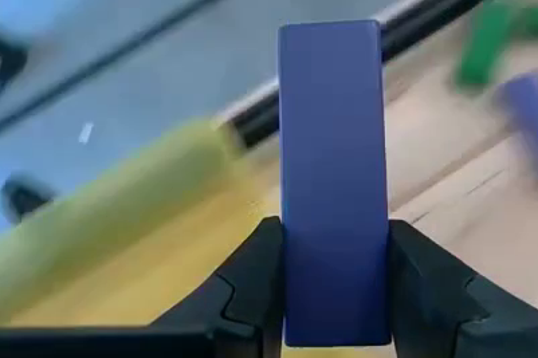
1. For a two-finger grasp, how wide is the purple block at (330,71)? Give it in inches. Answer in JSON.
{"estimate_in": 0.9}
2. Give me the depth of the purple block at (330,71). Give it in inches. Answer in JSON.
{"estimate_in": 3.9}
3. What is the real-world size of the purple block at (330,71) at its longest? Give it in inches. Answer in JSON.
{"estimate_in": 2.8}
